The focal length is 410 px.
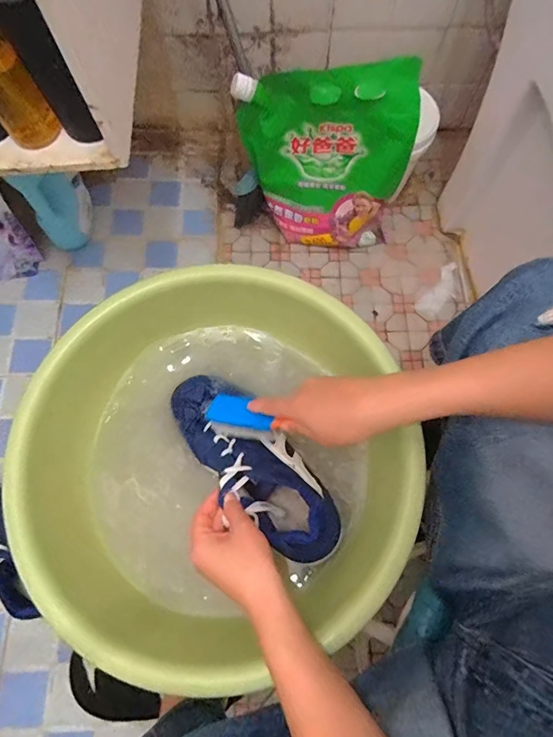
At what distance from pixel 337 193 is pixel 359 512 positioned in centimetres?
55.4

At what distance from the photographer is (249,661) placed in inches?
14.33

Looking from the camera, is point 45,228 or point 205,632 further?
point 45,228

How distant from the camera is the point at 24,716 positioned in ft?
1.92

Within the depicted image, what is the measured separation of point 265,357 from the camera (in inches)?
21.55

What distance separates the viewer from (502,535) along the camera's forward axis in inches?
14.76

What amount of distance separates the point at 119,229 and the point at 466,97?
0.77 meters

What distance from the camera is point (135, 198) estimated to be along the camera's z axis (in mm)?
890

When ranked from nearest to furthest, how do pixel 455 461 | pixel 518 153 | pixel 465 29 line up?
pixel 455 461, pixel 518 153, pixel 465 29

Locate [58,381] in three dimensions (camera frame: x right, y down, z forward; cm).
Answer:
(-24.5, 1.5, 45.7)

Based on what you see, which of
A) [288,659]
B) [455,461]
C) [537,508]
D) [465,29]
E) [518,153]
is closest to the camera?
[288,659]

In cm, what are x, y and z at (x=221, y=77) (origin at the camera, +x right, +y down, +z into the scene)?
(-11.3, -59.8, 83.3)

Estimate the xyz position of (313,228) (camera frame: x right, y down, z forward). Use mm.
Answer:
(74, -279, 811)

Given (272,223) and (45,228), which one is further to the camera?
(272,223)

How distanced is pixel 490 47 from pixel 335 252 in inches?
17.39

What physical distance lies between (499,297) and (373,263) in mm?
488

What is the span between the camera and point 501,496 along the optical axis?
374 mm

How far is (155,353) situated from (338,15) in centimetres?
70.4

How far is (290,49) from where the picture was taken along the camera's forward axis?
0.77 meters

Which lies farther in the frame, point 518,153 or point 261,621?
point 518,153

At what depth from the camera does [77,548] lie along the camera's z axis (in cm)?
40.5

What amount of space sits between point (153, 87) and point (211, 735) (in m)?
1.01

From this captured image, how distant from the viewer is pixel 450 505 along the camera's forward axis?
42.8 centimetres
